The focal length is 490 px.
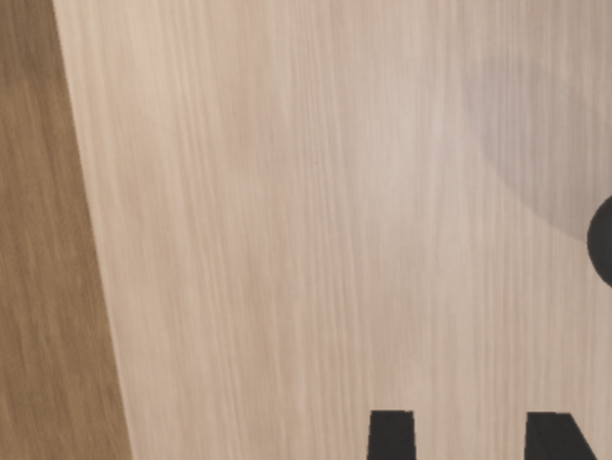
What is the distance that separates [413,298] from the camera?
26.3 centimetres

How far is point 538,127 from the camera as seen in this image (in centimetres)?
23.1

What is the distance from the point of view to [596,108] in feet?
0.738

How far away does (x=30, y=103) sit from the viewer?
3.841ft

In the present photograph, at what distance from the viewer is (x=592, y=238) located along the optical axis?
213mm

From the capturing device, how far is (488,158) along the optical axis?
239 mm

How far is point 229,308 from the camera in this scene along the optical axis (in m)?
0.279
